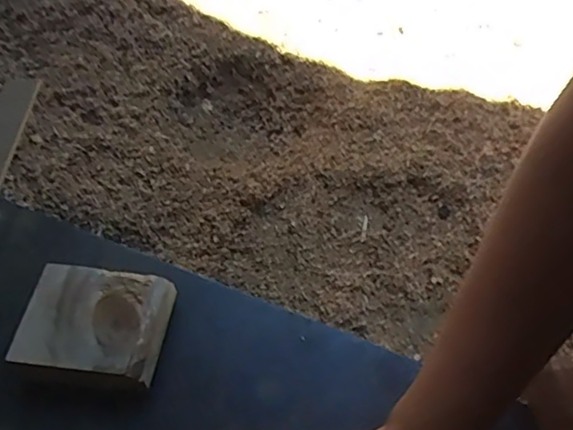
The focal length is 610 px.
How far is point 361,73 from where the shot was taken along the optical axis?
1731 mm

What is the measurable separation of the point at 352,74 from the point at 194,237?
67.6cm

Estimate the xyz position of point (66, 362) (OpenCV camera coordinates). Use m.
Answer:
(-0.164, 0.110, 0.454)

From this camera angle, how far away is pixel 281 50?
181.1 centimetres

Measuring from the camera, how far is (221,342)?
0.484 metres

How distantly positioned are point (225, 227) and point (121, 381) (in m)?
0.958

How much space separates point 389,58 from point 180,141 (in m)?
0.645

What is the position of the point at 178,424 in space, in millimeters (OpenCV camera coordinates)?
(-79, 155, 450)

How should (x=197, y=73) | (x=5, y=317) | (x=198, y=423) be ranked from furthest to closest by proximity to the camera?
(x=197, y=73) > (x=5, y=317) > (x=198, y=423)

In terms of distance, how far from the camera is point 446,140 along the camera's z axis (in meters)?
1.507

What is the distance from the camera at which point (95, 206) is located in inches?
55.42

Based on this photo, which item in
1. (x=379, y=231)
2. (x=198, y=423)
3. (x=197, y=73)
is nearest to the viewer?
(x=198, y=423)

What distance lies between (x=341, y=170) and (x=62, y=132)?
27.47 inches

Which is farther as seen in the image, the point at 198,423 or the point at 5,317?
the point at 5,317

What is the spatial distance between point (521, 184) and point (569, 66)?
64.27 inches

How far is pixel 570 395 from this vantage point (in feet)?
1.342

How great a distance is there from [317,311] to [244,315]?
0.828 metres

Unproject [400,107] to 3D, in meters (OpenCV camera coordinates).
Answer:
(0.296, -0.282, 1.600)

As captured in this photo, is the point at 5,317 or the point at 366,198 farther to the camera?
the point at 366,198

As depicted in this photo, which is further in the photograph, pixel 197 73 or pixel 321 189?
pixel 197 73

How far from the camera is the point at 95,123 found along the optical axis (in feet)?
5.213

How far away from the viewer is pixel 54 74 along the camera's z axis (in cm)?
164.3

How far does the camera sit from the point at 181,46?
1.792 meters
